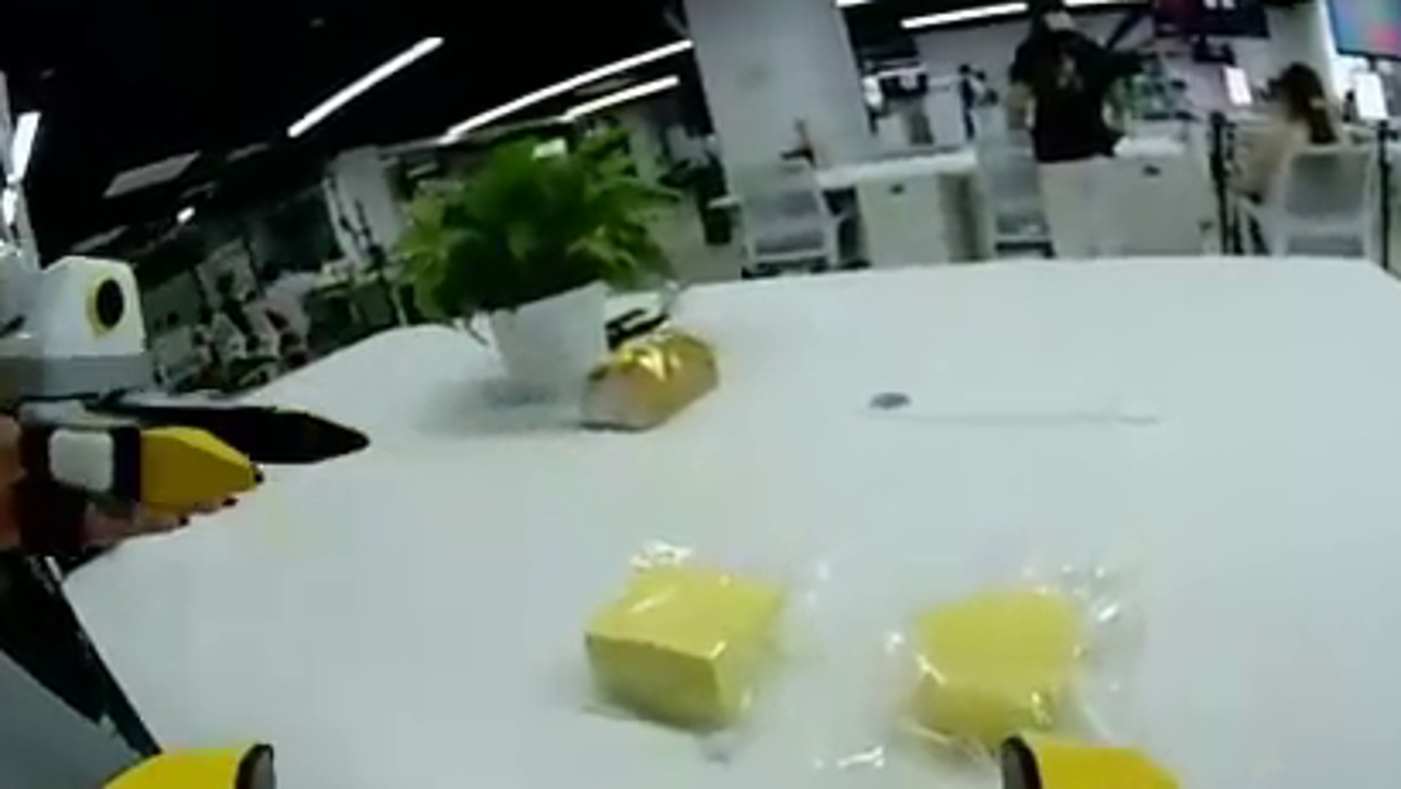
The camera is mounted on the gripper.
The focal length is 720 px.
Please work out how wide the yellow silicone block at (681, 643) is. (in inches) I'd put it at 4 in.
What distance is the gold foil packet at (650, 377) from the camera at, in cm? The depth is 73 cm.
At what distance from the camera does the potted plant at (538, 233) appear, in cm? 82 cm, roughly.
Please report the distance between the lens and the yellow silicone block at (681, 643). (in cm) 34 cm or so.
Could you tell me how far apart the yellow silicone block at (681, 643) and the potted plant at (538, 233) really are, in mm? 603 mm or so.
